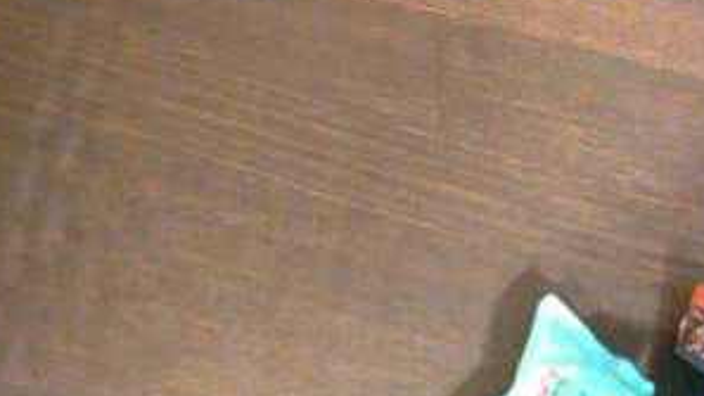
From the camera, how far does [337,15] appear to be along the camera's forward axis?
15.18 inches

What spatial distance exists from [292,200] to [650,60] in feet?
0.625

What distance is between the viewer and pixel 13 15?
0.379 meters

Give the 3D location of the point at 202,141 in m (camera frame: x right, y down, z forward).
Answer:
(-0.076, -0.029, 0.383)

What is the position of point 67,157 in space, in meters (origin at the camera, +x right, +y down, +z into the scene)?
(-0.145, -0.020, 0.380)

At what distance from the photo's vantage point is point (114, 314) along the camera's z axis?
381mm

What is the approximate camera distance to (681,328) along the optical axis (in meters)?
0.391

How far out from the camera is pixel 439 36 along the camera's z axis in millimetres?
387

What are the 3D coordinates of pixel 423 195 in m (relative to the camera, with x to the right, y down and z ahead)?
(0.034, -0.002, 0.387)

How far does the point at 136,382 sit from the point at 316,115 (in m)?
0.160

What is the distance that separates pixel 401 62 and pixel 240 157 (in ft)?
0.308

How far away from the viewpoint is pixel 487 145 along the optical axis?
15.29 inches

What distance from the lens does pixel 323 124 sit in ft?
1.264

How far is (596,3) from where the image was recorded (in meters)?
0.390

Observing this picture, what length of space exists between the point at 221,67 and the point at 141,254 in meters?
0.103

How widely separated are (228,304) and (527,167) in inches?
6.38

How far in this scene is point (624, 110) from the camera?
0.391 m

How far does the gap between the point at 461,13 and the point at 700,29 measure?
0.388 feet
